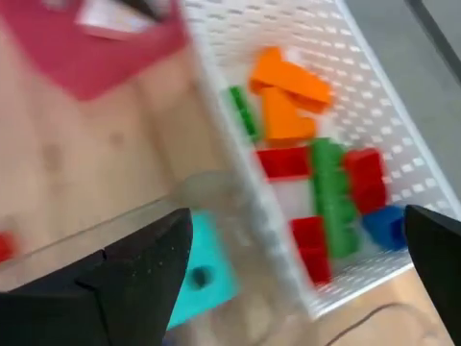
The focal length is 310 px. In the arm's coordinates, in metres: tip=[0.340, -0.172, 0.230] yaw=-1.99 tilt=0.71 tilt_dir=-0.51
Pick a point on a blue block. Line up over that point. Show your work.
Blue block: pixel (383, 222)
Where the gripper would land: (267, 265)
Gap right in the picture ≈ 0.110 m
Gap up in the picture ≈ 0.038 m
Picture right, in the arm's axes = (cos(yaw), sin(yaw)) = (cos(-1.99), sin(-1.99)) = (-0.407, -0.913)
Picture up, in the arm's axes = (-sin(yaw), cos(yaw)) = (0.913, -0.407)
Move = gap right * picture right + gap up * picture up = 0.110 * (-0.407, -0.913) + 0.038 * (0.913, -0.407) = (-0.010, -0.116) m
New position = tip + move = (0.340, -0.172) + (-0.010, -0.116) = (0.330, -0.288) m
Length of the move = sqrt((-0.010)^2 + (-0.116)^2) = 0.116 m
Lined up to begin with (within 0.02 m)? 0.116 >= 0.02, so no
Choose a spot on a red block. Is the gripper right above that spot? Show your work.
Red block: pixel (284, 162)
Where the gripper would land: (267, 265)
Gap right in the picture ≈ 0.014 m
Gap up in the picture ≈ 0.101 m
Picture right, in the arm's axes = (cos(yaw), sin(yaw)) = (cos(-1.99), sin(-1.99)) = (-0.407, -0.913)
Picture up, in the arm's axes = (-sin(yaw), cos(yaw)) = (0.913, -0.407)
Move = gap right * picture right + gap up * picture up = 0.014 * (-0.407, -0.913) + 0.101 * (0.913, -0.407) = (0.087, -0.054) m
New position = tip + move = (0.340, -0.172) + (0.087, -0.054) = (0.427, -0.226) m
Length of the move = sqrt(0.087^2 + (-0.054)^2) = 0.102 m
Lined up (within 0.02 m)? 0.102 >= 0.02, so no
